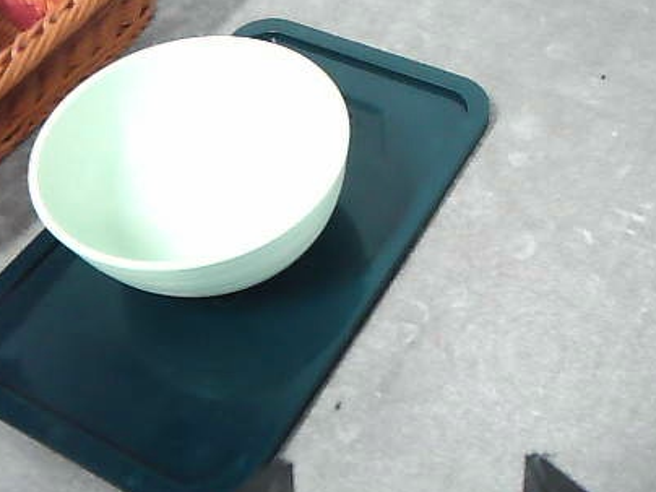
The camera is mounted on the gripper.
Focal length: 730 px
- Judging by the image, how wide do you think the bowl is?
- 0.13 m.
- How far from the camera would you say the bowl is?
- 0.36 m.
- Please report the distance between the lens and the tray at [172, 397].
- 0.31 m.
